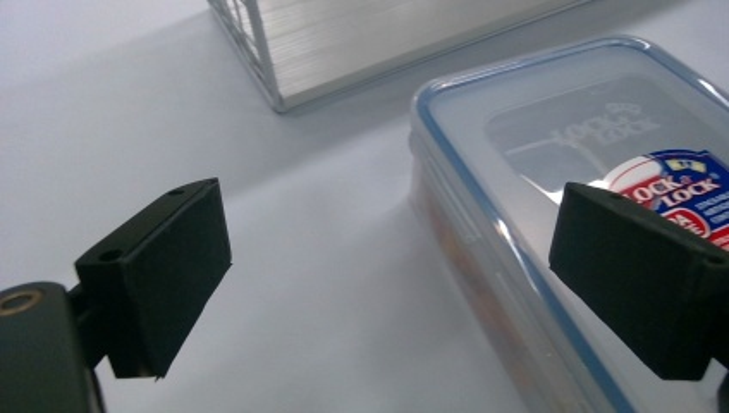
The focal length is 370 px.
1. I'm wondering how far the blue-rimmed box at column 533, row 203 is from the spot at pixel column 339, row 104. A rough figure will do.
Around 159 millimeters.
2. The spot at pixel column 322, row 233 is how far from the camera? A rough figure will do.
Around 198 millimeters.
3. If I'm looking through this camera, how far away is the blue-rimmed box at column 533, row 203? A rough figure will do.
Around 126 millimeters.
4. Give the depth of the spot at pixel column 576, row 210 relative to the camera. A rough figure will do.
Around 85 millimeters.
